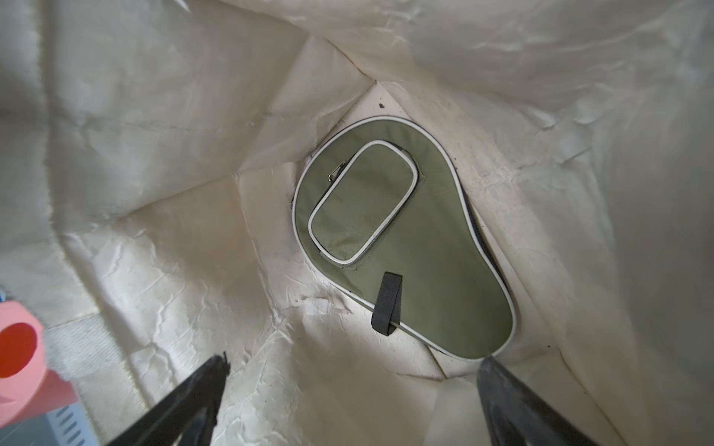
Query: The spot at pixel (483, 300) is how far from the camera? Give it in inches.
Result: Approx. 9.8in
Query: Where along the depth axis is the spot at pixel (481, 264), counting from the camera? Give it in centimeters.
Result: Approx. 24.8cm
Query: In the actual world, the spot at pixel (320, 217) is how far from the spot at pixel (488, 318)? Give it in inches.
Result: Approx. 8.0in
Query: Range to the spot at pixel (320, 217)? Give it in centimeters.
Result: Approx. 30.1cm
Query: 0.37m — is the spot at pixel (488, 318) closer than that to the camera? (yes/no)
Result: Yes
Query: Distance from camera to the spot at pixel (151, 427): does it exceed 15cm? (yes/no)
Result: No
